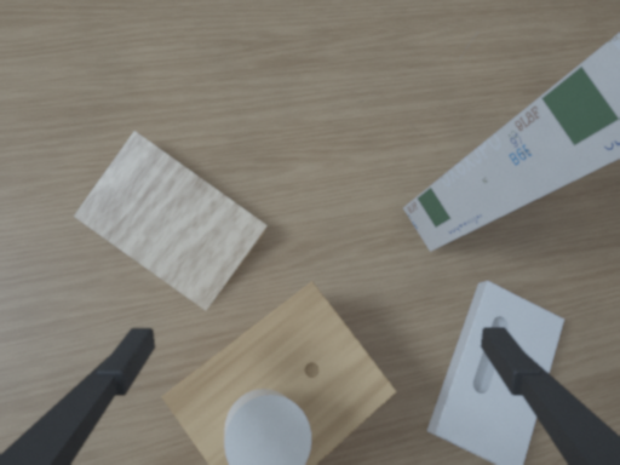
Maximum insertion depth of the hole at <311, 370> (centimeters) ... 0.3
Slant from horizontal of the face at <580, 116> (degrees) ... 90
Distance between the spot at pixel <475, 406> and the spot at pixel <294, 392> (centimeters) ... 10.6
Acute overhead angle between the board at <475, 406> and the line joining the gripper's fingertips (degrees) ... 65
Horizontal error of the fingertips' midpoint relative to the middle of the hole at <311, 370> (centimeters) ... 1.5
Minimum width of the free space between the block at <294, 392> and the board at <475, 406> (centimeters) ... 3.9
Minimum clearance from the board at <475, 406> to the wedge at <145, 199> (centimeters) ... 12.3
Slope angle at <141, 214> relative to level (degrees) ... 17
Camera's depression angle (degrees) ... 73
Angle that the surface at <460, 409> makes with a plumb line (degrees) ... 90
